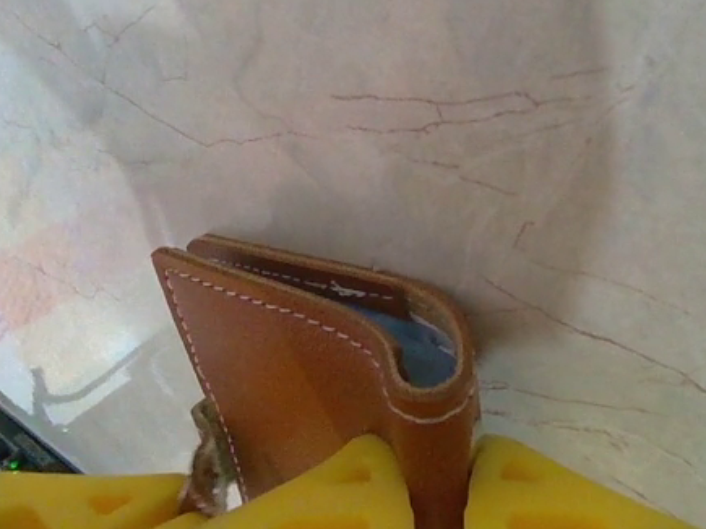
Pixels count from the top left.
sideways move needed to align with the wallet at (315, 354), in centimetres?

1.8 cm left

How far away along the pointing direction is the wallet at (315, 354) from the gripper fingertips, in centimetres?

0.6 cm

